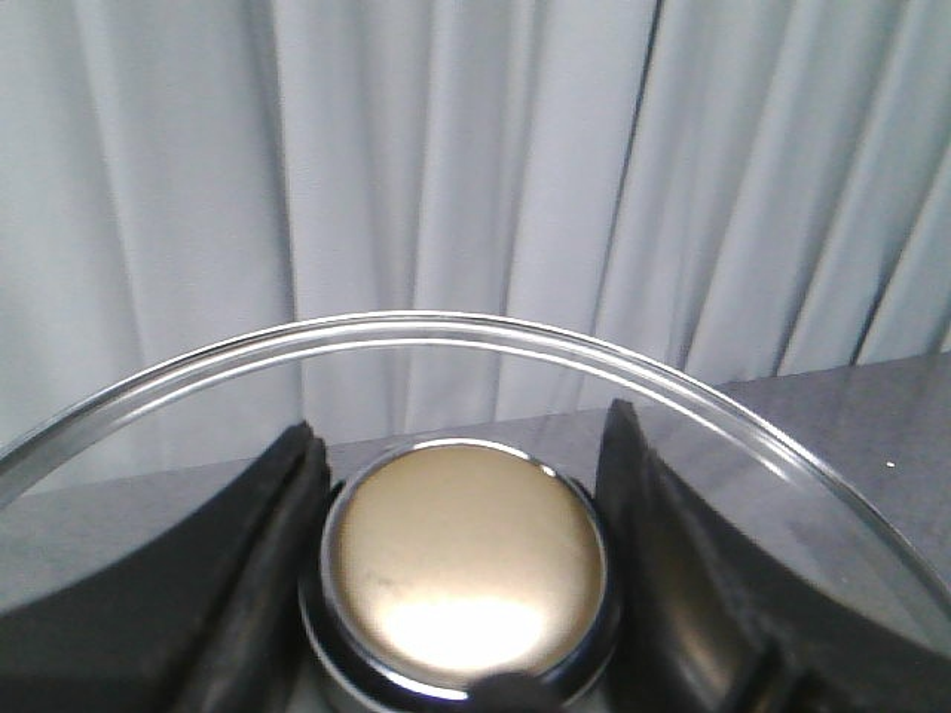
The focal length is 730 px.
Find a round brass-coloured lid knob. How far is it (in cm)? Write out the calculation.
Position in the image: (464, 565)
Endpoints: (326, 590), (600, 533)
Size in the image = sqrt((600 - 326)^2 + (590 - 533)^2) = 280 px
Physical size ≈ 3.8 cm
Depth = focal length * physical size / size in the image = 730 * 3.8 / 280 = 9.9 cm
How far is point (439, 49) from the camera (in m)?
0.54
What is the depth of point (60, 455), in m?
0.17
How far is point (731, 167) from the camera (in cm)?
68.5
